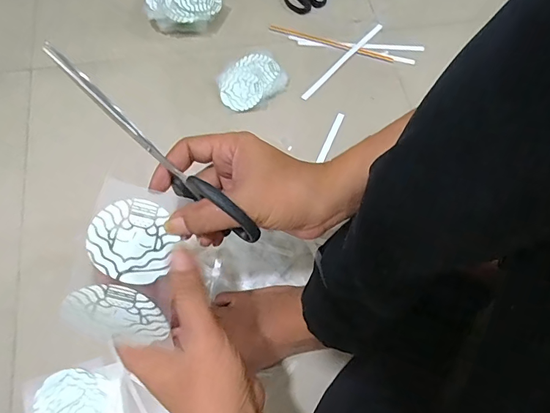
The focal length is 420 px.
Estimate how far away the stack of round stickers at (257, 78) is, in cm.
68.9
